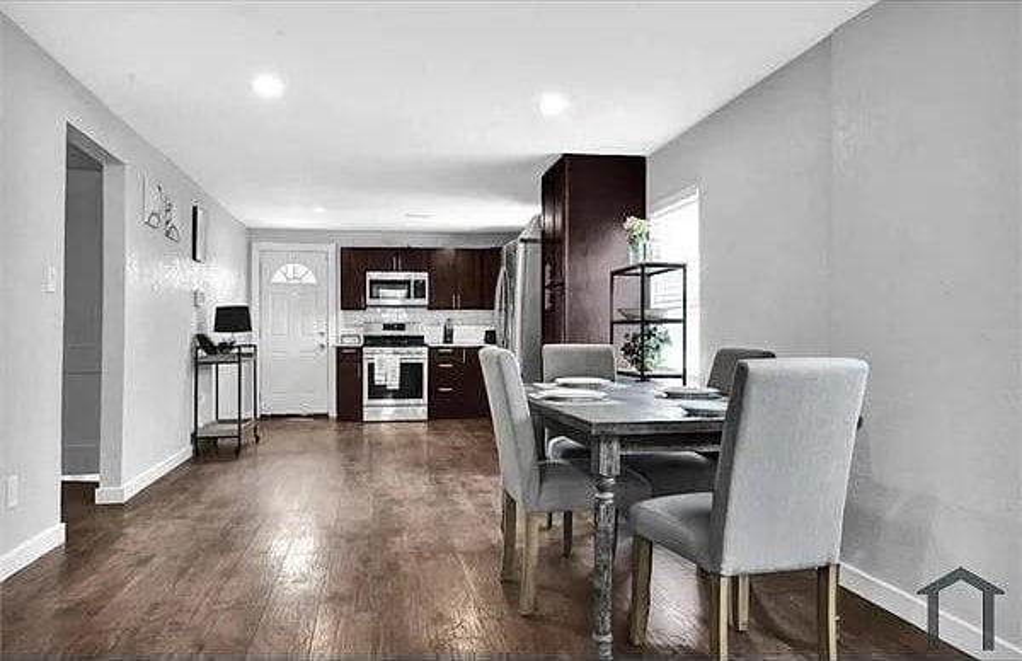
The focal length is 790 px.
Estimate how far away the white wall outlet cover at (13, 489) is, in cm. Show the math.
Edge pixels: (12, 474), (12, 508)
Actual size ≈ 13.7 cm
Apparent size = 508 − 474 = 34 px
Distance = focal length × actual size ÷ apparent size = 790 × 13.7 ÷ 34 = 318.3 cm
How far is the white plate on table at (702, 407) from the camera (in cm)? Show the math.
Edge pixels: (678, 406), (727, 404)
Actual size ≈ 16.8 cm
Apparent size = √((727 − 678)² + (406 − 404)²) = 49 px
Distance = focal length × actual size ÷ apparent size = 790 × 16.8 ÷ 49 = 270.9 cm
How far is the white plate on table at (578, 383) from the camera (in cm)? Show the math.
Edge pixels: (553, 381), (609, 383)
Actual size ≈ 26.0 cm
Apparent size = √((609 − 553)² + (383 − 381)²) = 56 px
Distance = focal length × actual size ÷ apparent size = 790 × 26.0 ÷ 56 = 366.8 cm
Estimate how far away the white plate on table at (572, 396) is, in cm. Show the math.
Edge pixels: (530, 395), (605, 395)
Actual size ≈ 28.8 cm
Apparent size = 605 − 530 = 75 px
Distance = focal length × actual size ÷ apparent size = 790 × 28.8 ÷ 75 = 303.4 cm
